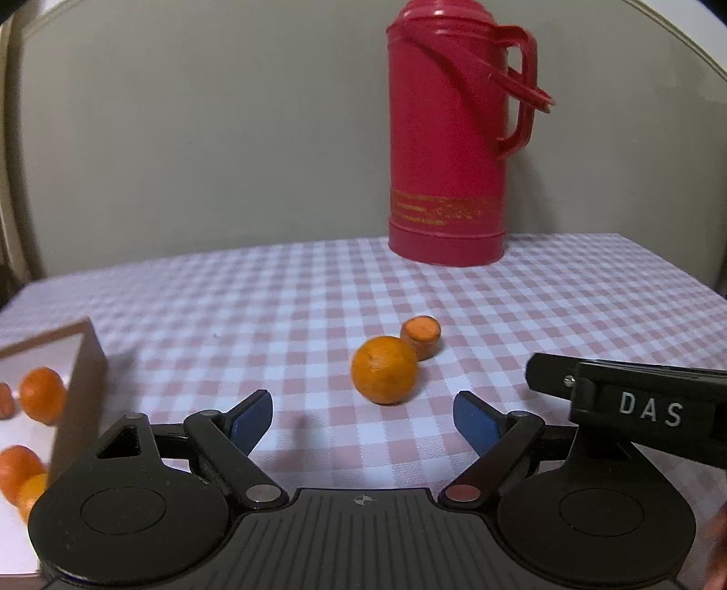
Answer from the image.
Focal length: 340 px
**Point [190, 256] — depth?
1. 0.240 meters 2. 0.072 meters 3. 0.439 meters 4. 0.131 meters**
3. 0.439 meters

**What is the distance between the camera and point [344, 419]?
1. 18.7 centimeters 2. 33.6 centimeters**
1. 18.7 centimeters

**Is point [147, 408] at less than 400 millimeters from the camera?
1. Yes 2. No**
1. Yes

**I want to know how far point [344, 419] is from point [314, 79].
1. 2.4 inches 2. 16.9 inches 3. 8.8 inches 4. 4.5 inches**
2. 16.9 inches

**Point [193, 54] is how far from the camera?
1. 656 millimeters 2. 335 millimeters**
2. 335 millimeters

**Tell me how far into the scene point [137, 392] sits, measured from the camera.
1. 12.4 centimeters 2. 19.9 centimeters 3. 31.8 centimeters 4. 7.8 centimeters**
2. 19.9 centimeters

